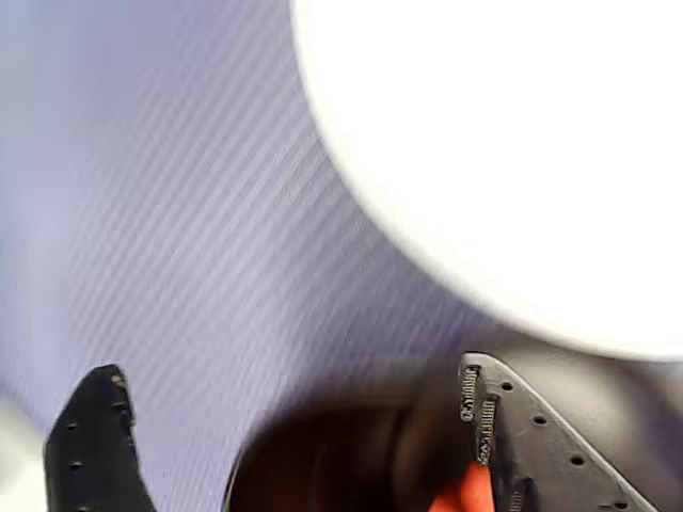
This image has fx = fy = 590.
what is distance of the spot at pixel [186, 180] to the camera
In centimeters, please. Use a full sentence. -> The spot at pixel [186, 180] has a depth from the camera of 24.7 cm.
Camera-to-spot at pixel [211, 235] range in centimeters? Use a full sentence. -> From the viewpoint of this photo, the spot at pixel [211, 235] is 25.1 cm away.
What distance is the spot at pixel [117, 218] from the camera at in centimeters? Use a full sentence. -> From the viewpoint of this photo, the spot at pixel [117, 218] is 26.4 cm away.
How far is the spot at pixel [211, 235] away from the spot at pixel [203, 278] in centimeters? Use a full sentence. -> The 3D distance between the spot at pixel [211, 235] and the spot at pixel [203, 278] comes to 2.3 cm.
